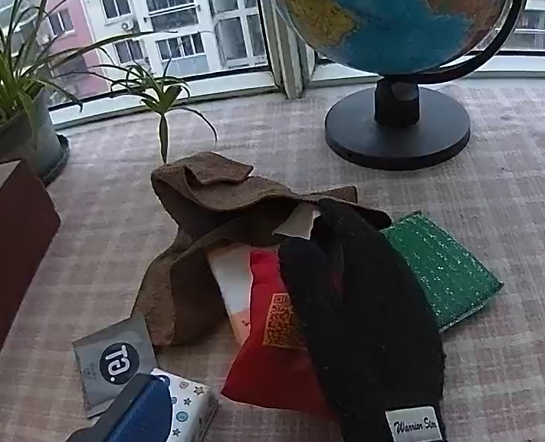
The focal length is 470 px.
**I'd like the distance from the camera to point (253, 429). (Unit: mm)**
313

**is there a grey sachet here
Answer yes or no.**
yes

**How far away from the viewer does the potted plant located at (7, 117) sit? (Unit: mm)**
568

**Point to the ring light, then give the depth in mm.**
no ring light in view

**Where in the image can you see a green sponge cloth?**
(444, 274)

